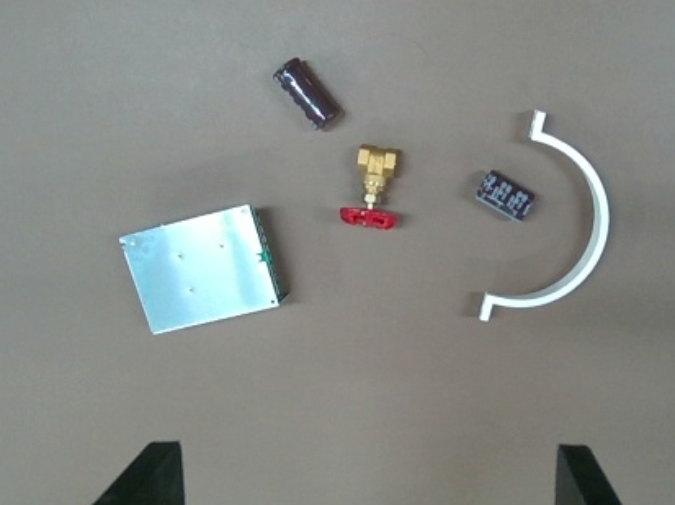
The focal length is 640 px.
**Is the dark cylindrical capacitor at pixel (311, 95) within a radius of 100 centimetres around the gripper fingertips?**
yep

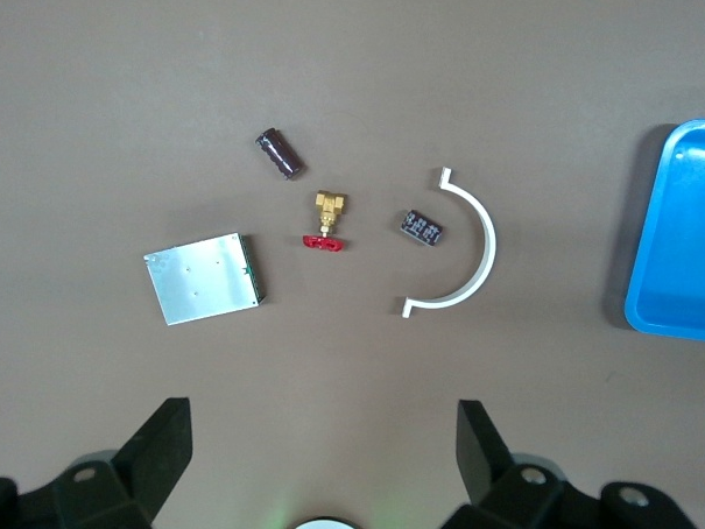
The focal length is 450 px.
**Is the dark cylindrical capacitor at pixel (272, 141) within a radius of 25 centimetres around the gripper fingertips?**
nope

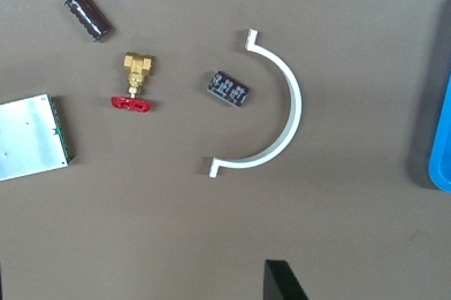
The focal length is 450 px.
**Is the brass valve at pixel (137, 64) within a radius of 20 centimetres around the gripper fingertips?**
nope

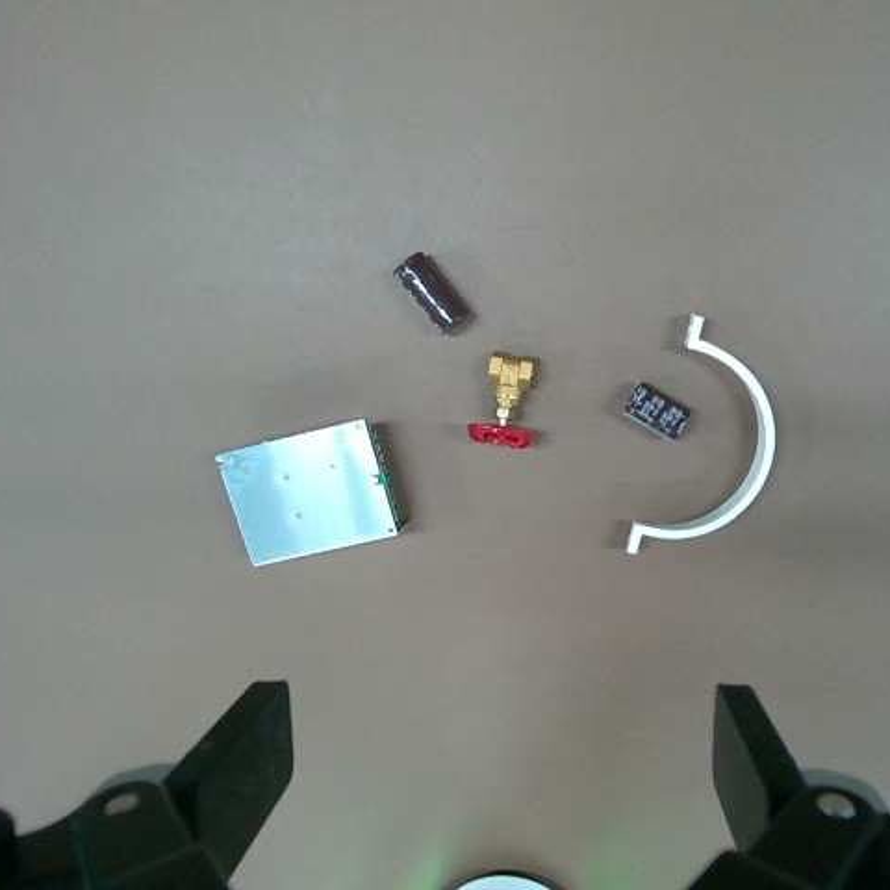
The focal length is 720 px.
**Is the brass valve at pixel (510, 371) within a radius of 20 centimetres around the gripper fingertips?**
nope

